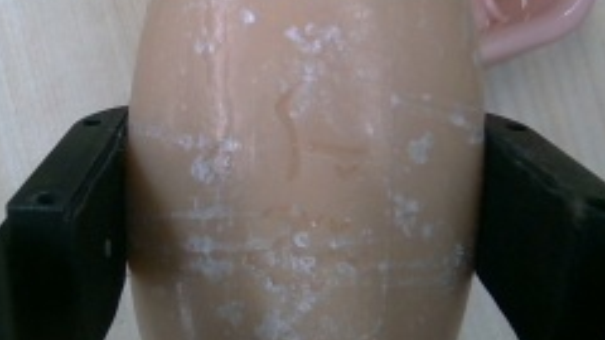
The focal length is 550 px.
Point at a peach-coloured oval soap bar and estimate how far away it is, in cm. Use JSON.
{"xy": [306, 137], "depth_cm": 7.2}
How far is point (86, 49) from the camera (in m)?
0.184
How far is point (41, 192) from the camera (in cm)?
6.9
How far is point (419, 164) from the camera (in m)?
0.074
